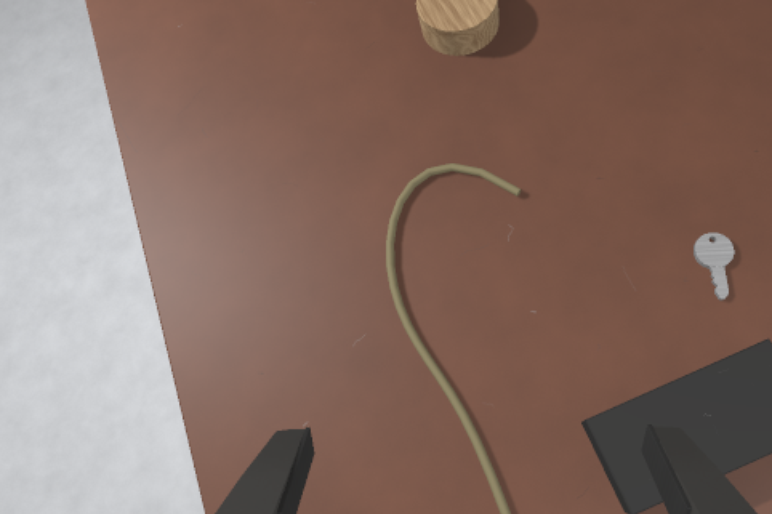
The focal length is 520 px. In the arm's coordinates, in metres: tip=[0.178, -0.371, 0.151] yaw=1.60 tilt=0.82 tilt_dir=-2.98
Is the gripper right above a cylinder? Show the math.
Cylinder: at (458, 24)
Going straight down, the gripper lands at: (503, 448)
Offset right in the picture ≈ -0.019 m
Offset up in the picture ≈ 0.264 m
Picture right, in the arm's axes = (cos(yaw), sin(yaw)) = (cos(1.60), sin(1.60)) = (-0.029, 1.000)
Picture up, in the arm's axes = (-sin(yaw), cos(yaw)) = (-1.000, -0.029)
Move = offset right × picture right + offset up × picture up = -0.019 × (-0.029, 1.000) + 0.264 × (-1.000, -0.029) = (-0.263, -0.027) m
Target = tip + move = (0.178, -0.371) + (-0.263, -0.027) = (-0.085, -0.398) m
Length of the move = √((-0.263)² + (-0.027)²) = 0.264 m
Lined up (within 0.02 m)? 0.264 ≥ 0.02, so no
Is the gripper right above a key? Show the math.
Key: at (715, 260)
Going straight down, the gripper lands at: (503, 448)
Offset right in the picture ≈ 0.122 m
Offset up in the picture ≈ 0.099 m
Picture right, in the arm's axes = (cos(yaw), sin(yaw)) = (cos(1.60), sin(1.60)) = (-0.029, 1.000)
Picture up, in the arm's axes = (-sin(yaw), cos(yaw)) = (-1.000, -0.029)
Move = offset right × picture right + offset up × picture up = 0.122 × (-0.029, 1.000) + 0.099 × (-1.000, -0.029) = (-0.103, 0.119) m
Target = tip + move = (0.178, -0.371) + (-0.103, 0.119) = (0.075, -0.252) m
Length of the move = √((-0.103)² + 0.119²) = 0.157 m
Lined up (within 0.02 m)? 0.157 ≥ 0.02, so no
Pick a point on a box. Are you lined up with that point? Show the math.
Box: at (713, 412)
Going straight down, the gripper lands at: (503, 448)
Offset right in the picture ≈ 0.102 m
Offset up in the picture ≈ 0.015 m
Picture right, in the arm's axes = (cos(yaw), sin(yaw)) = (cos(1.60), sin(1.60)) = (-0.029, 1.000)
Picture up, in the arm's axes = (-sin(yaw), cos(yaw)) = (-1.000, -0.029)
Move = offset right × picture right + offset up × picture up = 0.102 × (-0.029, 1.000) + 0.015 × (-1.000, -0.029) = (-0.018, 0.102) m
Target = tip + move = (0.178, -0.371) + (-0.018, 0.102) = (0.160, -0.269) m
Length of the move = √((-0.018)² + 0.102²) = 0.104 m
Lined up (within 0.02 m)? 0.104 ≥ 0.02, so no
